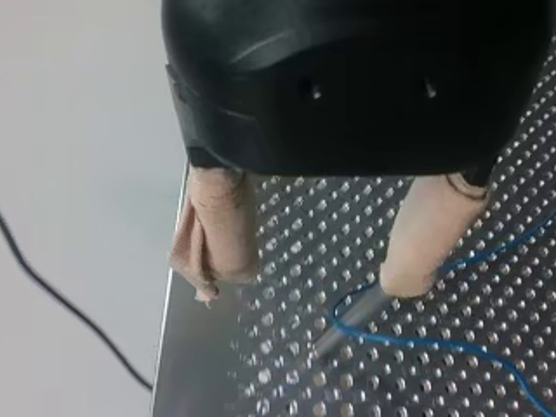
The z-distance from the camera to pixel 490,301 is 42.8 centimeters.
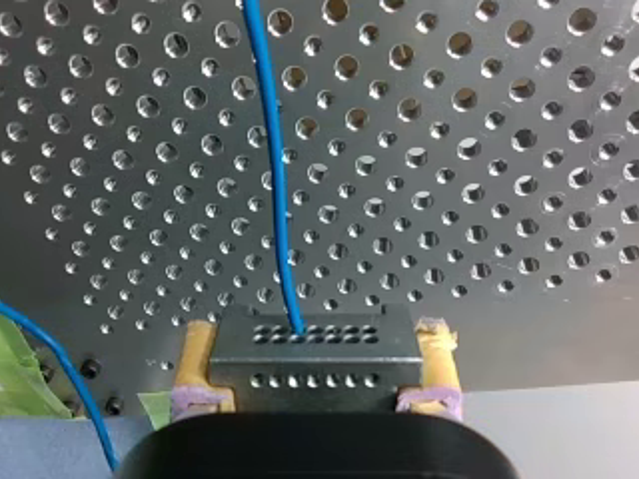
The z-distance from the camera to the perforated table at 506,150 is 23.5 centimeters.
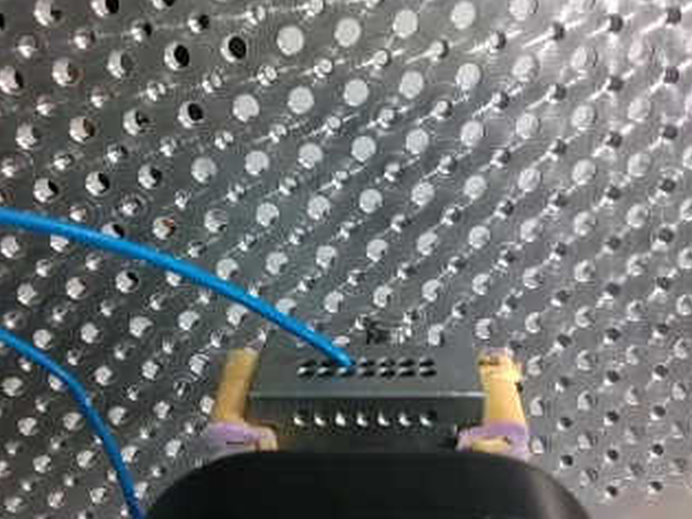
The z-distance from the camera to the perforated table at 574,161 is 25.3 centimeters.
